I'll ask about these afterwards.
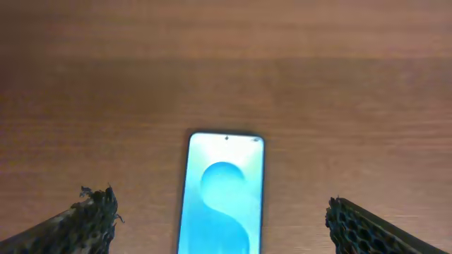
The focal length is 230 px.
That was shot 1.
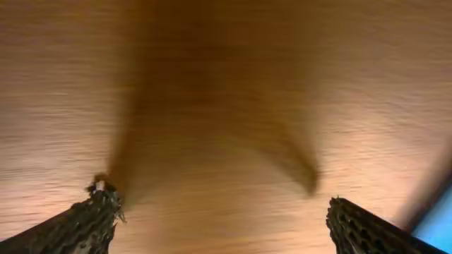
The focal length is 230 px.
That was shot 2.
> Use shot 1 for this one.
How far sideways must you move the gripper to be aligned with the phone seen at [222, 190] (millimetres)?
left 3 mm
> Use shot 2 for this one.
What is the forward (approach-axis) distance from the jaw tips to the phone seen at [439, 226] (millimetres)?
around 12 mm
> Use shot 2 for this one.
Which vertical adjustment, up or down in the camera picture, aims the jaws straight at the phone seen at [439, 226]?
down
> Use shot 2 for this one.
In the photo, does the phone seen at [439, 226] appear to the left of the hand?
no
